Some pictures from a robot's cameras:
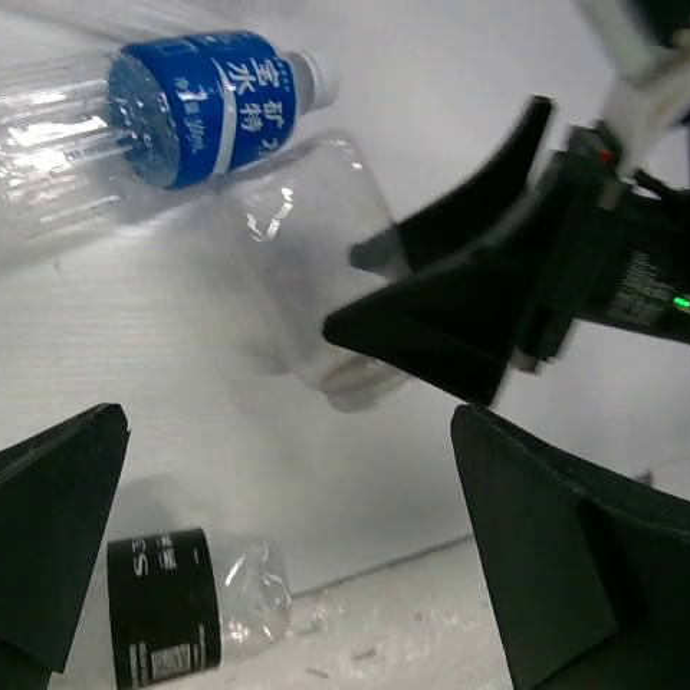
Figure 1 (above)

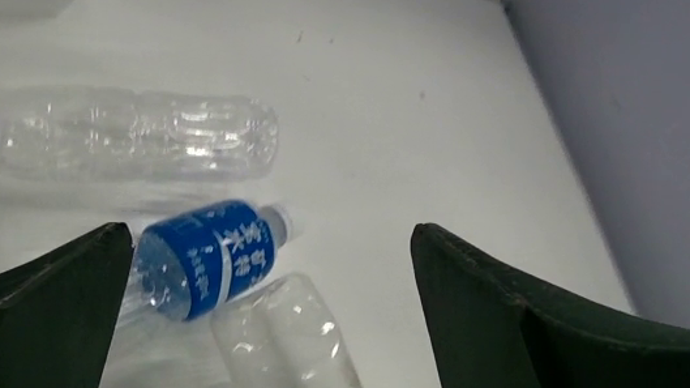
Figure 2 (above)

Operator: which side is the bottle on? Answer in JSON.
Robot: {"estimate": "left"}
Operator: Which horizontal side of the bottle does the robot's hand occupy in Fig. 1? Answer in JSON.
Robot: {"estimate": "right"}
